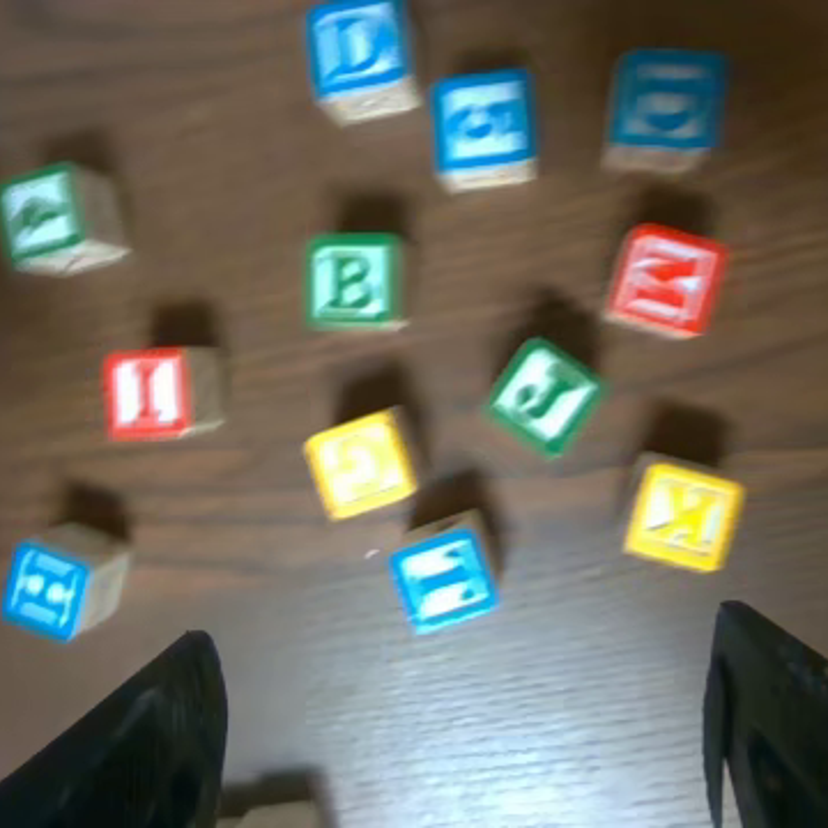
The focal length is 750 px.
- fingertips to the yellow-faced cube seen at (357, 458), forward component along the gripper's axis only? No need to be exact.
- ~6 inches
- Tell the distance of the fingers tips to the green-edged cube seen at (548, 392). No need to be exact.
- ~6 inches
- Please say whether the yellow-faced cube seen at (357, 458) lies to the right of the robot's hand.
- nope
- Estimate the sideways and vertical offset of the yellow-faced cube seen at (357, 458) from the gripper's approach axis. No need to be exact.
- left by 1 inch, then down by 2 inches
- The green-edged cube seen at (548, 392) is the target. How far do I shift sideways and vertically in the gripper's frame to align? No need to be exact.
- right by 1 inch and down by 1 inch
